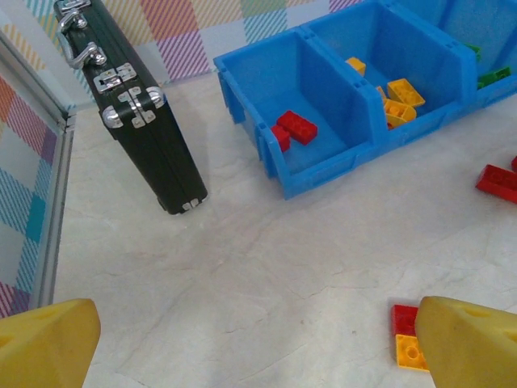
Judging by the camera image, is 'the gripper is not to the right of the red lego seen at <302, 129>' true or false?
True.
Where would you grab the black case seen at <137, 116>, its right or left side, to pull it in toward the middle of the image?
Right.
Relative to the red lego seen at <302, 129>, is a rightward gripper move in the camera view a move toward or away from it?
Toward.
